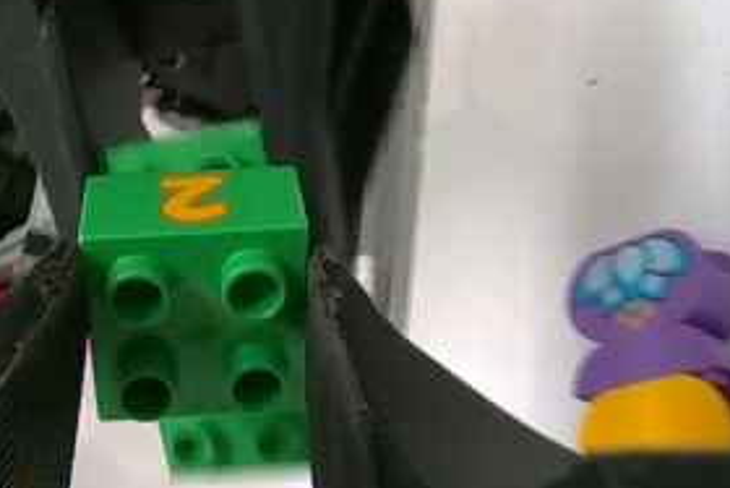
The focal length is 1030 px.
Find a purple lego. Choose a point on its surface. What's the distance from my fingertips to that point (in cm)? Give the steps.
Where the fingertips would meet: at (199, 259), depth: about 14.9 cm
Purple lego: at (663, 301), depth: about 38.1 cm
Ahead = object depth - fingertip depth = 38.1 - 14.9 = 23.2 cm
Right of the fingertips: about 16.4 cm
Down from the fingertips: about 4.2 cm
Distance = sqrt(ahead^2 + right^2 + down^2) = sqrt(23.2^2 + 16.4^2 + 4.2^2) = 28.7 cm
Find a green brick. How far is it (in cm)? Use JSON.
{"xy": [194, 301], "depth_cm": 14.0}
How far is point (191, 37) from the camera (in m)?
0.231
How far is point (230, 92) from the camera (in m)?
0.575
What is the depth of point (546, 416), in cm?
44.7
